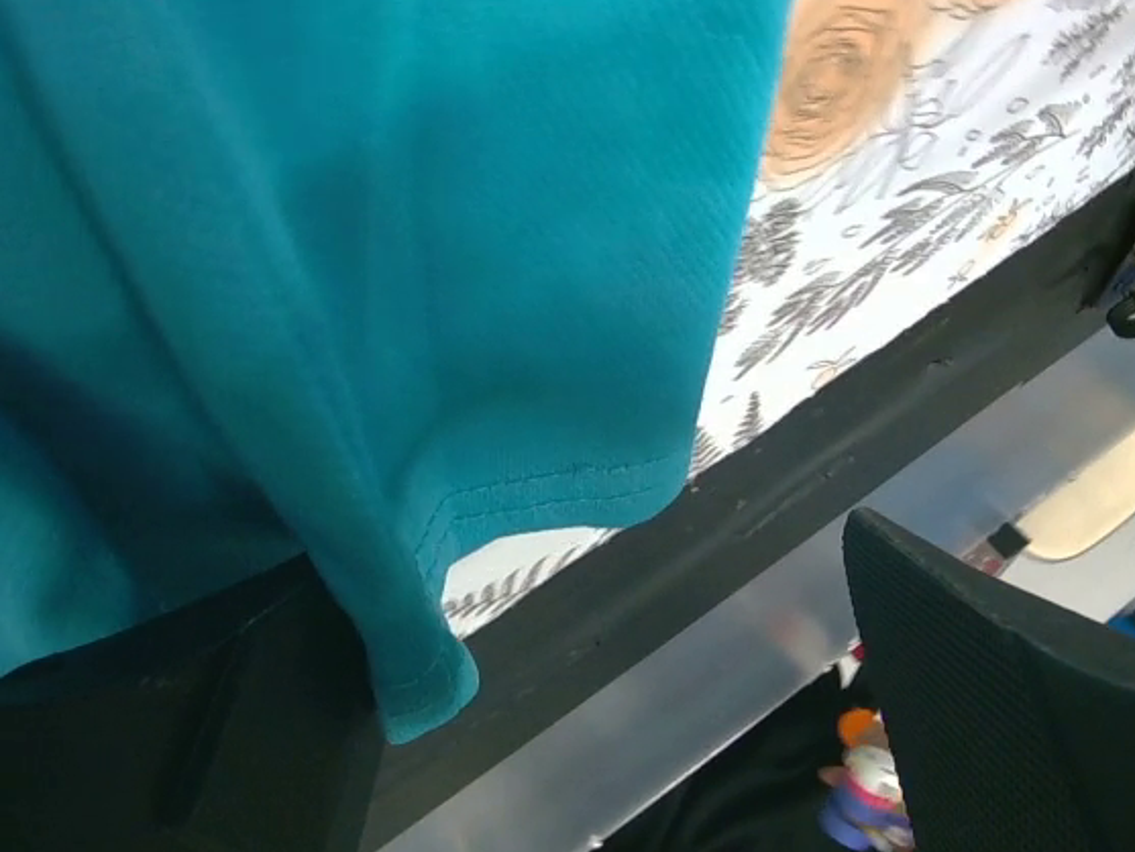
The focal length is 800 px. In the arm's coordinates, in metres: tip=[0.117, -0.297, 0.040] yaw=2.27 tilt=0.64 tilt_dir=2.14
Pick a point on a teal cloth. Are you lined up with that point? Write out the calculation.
Teal cloth: pixel (373, 204)
Where the gripper would land if lowered vertically: (612, 497)
Offset right in the image ≈ -0.022 m
Offset up in the image ≈ 0.068 m
Image right, in the arm's axes = (cos(yaw), sin(yaw)) = (cos(2.27), sin(2.27)) = (-0.644, 0.765)
Image up, in the arm's axes = (-sin(yaw), cos(yaw)) = (-0.765, -0.644)
Move = offset right × image right + offset up × image up = -0.022 × (-0.644, 0.765) + 0.068 × (-0.765, -0.644) = (-0.038, -0.061) m
Target = tip + move = (0.117, -0.297) + (-0.038, -0.061) = (0.079, -0.358) m
Distance to move = √((-0.038)² + (-0.061)²) = 0.072 m
Lined up (within 0.02 m)? 0.072 ≥ 0.02, so no
